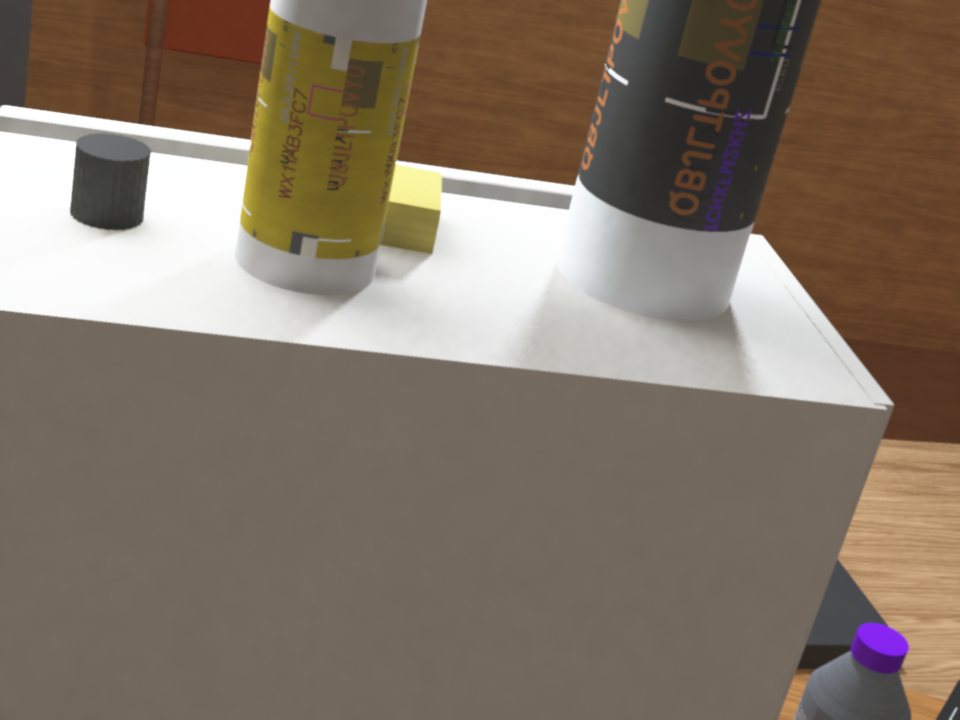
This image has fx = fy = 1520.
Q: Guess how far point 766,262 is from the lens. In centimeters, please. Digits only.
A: 70.7
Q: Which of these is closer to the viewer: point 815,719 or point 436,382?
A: point 436,382
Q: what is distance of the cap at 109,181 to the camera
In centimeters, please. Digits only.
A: 58.1
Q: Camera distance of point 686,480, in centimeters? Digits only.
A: 59.0
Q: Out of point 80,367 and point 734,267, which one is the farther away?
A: point 734,267
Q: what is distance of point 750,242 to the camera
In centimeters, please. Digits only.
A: 72.6
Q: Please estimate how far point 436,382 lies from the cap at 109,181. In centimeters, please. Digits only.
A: 14.9
